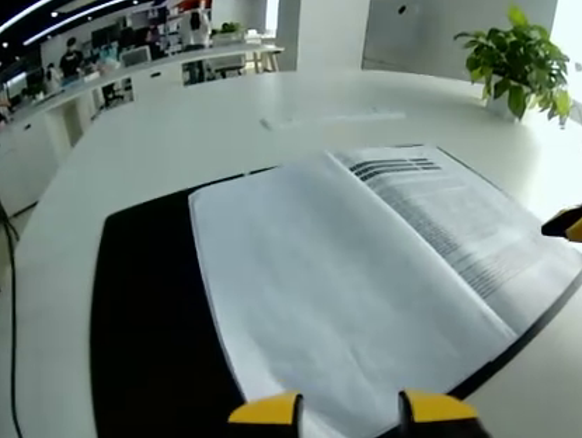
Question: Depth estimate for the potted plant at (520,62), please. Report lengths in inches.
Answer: 21.5 inches

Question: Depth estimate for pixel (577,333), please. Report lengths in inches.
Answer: 5.9 inches

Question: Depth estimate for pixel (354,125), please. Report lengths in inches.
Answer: 19.8 inches

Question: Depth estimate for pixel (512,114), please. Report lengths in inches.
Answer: 25.9 inches

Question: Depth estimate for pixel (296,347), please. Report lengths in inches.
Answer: 6.9 inches

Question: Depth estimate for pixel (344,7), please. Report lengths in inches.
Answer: 91.9 inches

